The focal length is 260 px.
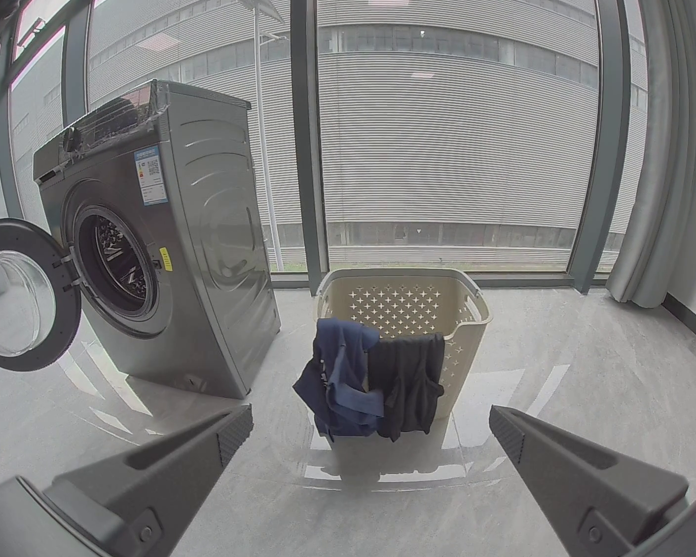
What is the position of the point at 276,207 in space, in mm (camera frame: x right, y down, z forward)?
(-338, -337, 1176)

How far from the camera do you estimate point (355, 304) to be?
0.73m

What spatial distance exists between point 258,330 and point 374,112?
3.272ft

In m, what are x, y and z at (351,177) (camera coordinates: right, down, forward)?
(0.015, -0.466, 1.132)

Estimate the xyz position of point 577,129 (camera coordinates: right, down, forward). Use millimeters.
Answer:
(1137, -758, 878)

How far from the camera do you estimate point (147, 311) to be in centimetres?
58.2

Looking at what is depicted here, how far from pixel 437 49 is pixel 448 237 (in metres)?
0.89

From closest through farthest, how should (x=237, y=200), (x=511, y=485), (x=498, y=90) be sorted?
(x=511, y=485)
(x=237, y=200)
(x=498, y=90)

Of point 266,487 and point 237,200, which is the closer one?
point 266,487

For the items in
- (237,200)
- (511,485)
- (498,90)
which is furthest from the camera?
(498,90)

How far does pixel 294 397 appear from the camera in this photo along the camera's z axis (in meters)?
0.73

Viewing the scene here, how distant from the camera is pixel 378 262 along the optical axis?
1324 millimetres

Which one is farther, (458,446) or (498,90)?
(498,90)

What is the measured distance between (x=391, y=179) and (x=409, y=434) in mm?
1019

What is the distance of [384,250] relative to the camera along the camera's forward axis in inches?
50.87

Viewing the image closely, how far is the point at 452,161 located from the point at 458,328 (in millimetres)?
909

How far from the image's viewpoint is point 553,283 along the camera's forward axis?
120.0cm

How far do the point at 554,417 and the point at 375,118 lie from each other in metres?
1.29

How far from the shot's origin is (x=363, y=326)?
47.7 centimetres

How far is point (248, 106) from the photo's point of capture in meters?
0.67

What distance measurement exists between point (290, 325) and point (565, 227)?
152.6 centimetres

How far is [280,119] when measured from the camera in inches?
38.52

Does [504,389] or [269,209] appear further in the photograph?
[269,209]
